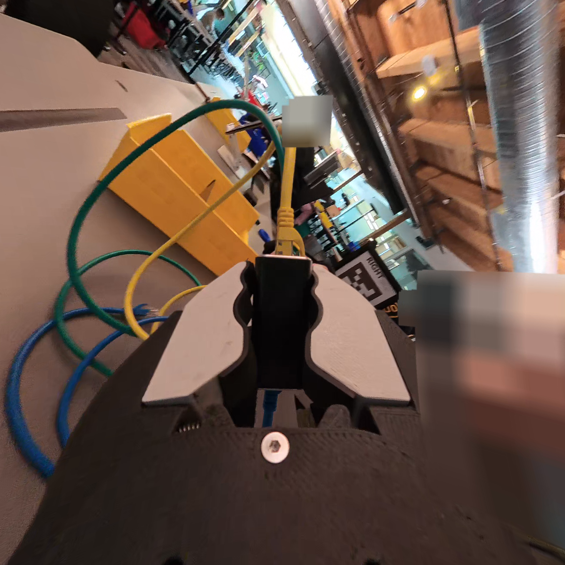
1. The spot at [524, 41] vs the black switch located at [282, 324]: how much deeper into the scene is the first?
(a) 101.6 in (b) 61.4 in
b
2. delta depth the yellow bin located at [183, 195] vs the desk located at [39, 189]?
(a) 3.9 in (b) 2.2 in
a
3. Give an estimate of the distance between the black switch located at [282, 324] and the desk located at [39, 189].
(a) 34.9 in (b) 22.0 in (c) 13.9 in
c
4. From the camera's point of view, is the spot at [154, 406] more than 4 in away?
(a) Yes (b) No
b
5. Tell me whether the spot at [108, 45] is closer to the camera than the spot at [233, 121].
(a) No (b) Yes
a
